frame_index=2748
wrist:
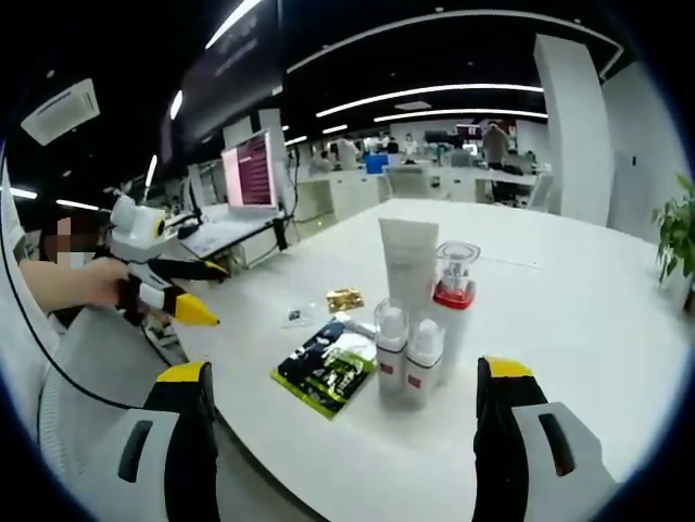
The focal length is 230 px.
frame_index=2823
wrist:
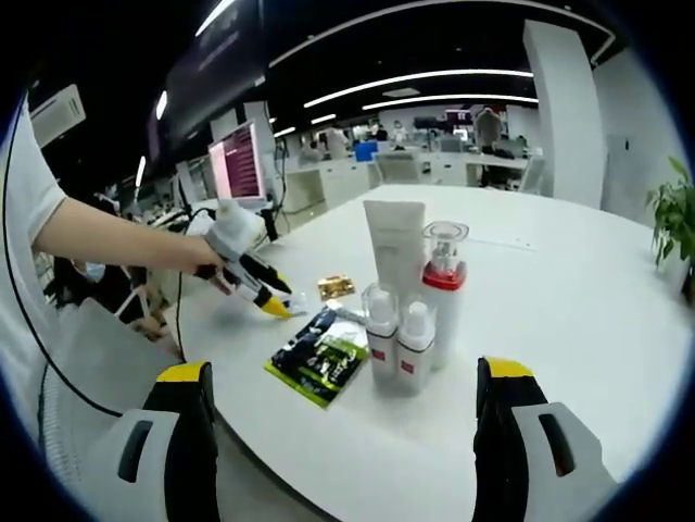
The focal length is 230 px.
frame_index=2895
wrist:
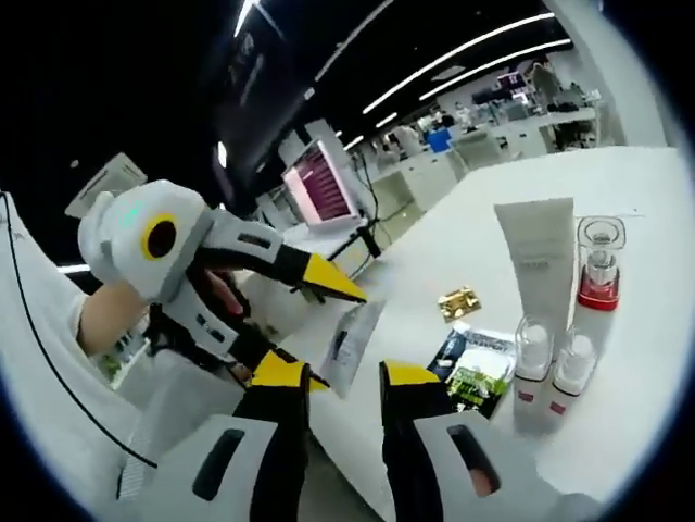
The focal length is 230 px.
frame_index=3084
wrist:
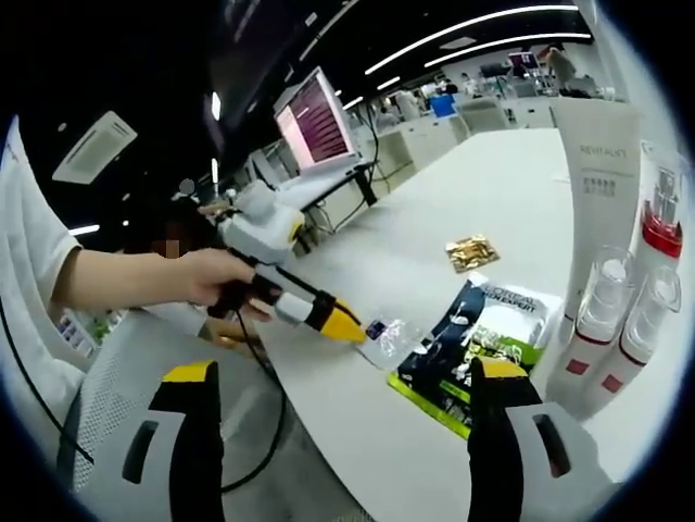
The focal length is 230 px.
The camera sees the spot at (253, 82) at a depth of 0.45 m.
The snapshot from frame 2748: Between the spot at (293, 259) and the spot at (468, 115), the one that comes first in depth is the spot at (293, 259).
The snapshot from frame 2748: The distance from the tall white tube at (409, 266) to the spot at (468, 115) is 5.90 m.
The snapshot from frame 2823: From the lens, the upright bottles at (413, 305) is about 0.18 m away.
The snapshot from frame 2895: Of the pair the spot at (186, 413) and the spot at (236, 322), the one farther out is the spot at (186, 413).
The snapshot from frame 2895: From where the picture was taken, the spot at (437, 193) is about 2.55 m away.
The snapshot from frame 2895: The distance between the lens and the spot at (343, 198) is 0.57 m.
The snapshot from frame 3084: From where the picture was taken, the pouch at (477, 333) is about 0.19 m away.
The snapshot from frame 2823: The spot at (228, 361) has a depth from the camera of 0.30 m.
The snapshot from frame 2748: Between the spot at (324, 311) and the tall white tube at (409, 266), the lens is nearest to the tall white tube at (409, 266).
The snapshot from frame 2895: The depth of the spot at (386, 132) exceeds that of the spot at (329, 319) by 4.22 m.
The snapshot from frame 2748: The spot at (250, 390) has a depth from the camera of 0.26 m.
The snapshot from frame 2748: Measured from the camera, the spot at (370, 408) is 0.23 m away.
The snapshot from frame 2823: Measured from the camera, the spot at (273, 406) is 0.23 m away.
